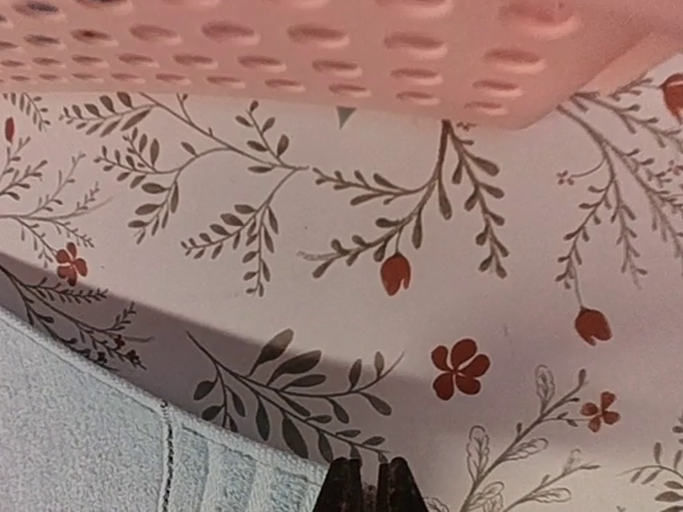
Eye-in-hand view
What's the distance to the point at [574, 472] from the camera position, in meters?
0.112 m

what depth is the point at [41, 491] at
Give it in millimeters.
141 mm

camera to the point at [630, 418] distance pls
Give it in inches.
4.3 in

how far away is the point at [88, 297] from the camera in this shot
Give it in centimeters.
13.4 cm

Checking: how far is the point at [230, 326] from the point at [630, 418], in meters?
0.120 m

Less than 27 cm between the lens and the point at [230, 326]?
Yes

